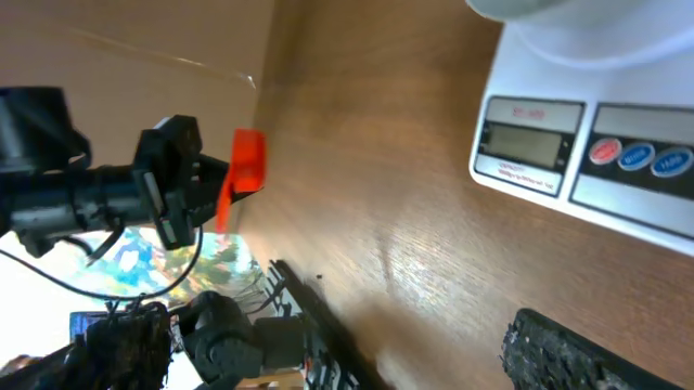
[request] After a forward step of 3 in, would the gripper's fingertips sit beyond the display? Yes or no?
[reply] no
[request] is the scale at (583, 144) within 4.5 in of the gripper fingertips, measured straight-line? Yes or no?
[reply] no
[request] If the gripper heads right from where it is now, is it moving toward the display? Yes or no?
[reply] yes
